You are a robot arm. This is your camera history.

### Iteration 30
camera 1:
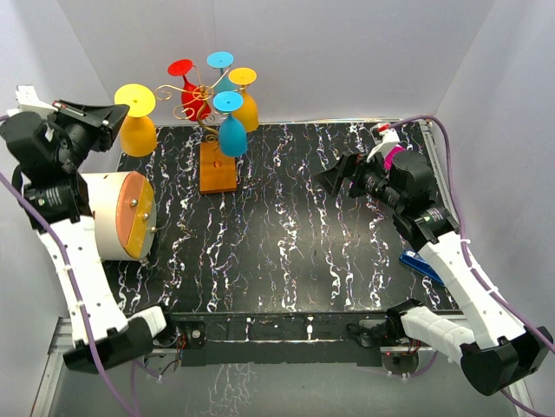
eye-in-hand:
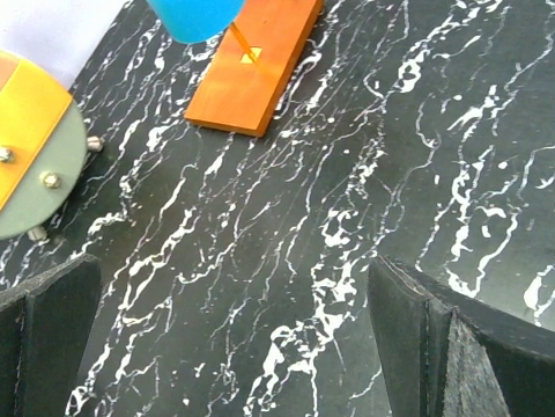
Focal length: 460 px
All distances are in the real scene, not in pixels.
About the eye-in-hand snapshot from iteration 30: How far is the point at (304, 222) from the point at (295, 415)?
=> 19.0 cm
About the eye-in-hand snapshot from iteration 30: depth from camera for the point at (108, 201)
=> 62.7 cm

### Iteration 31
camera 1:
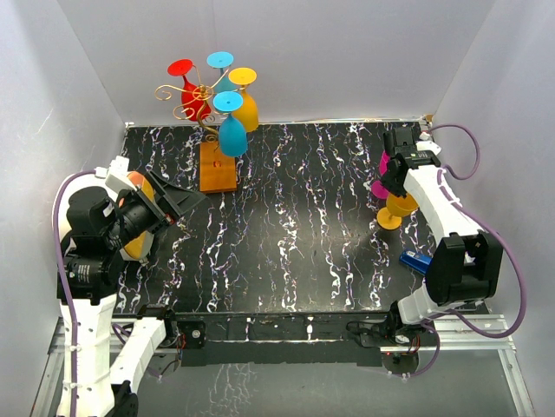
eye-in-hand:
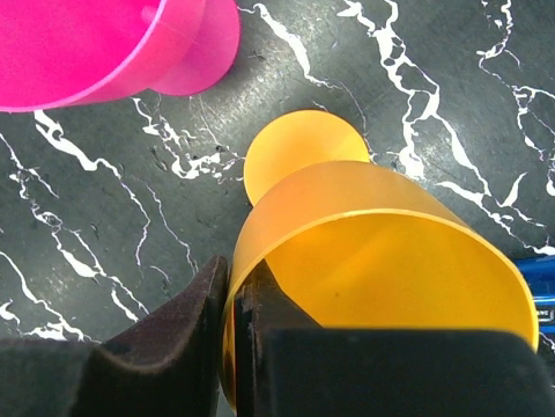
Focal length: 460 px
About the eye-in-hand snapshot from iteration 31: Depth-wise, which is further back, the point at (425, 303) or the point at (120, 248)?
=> the point at (120, 248)
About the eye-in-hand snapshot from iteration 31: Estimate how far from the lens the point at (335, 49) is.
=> 26.3 cm
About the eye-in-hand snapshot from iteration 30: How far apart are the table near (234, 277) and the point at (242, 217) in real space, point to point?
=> 7.1 cm
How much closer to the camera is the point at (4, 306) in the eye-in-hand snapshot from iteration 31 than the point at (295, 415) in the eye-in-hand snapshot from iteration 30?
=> 10.8 cm
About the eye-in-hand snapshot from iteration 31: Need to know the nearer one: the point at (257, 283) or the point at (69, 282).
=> the point at (257, 283)
